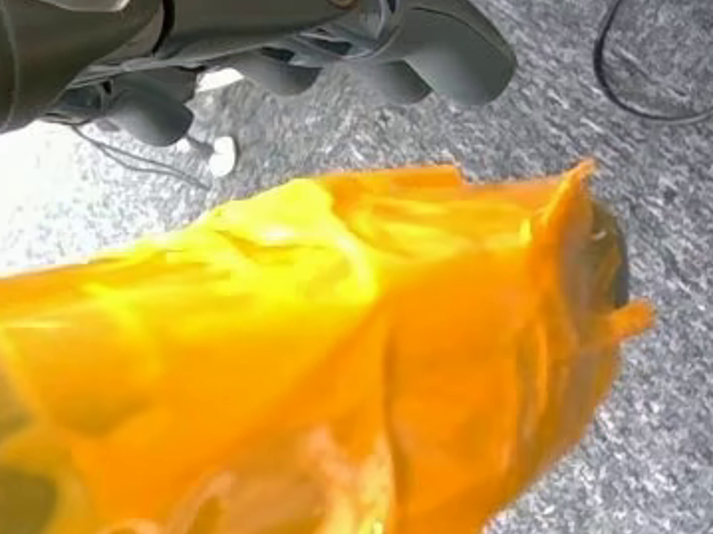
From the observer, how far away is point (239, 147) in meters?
0.96

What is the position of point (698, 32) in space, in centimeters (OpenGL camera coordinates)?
(22.8, 15.8, -60.3)

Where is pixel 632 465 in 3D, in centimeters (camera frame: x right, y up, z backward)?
(18.3, -13.3, -58.6)

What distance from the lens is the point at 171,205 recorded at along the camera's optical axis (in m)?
1.04

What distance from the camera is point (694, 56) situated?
0.60 m

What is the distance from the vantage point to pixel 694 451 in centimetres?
55.9

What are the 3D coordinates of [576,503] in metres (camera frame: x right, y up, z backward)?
(0.152, -0.165, -0.609)

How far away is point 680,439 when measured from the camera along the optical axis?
56.7 centimetres

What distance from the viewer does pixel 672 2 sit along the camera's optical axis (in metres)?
0.62

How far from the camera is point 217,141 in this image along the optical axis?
1.00m

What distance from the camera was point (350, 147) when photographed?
833 mm

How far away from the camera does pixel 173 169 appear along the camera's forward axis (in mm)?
1044
